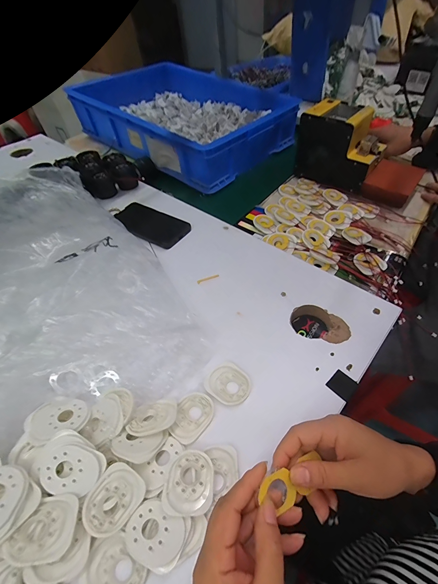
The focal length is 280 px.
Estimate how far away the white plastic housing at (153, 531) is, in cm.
26.1
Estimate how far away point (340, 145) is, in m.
0.594
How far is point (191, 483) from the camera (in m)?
0.278
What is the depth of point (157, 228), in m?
0.559
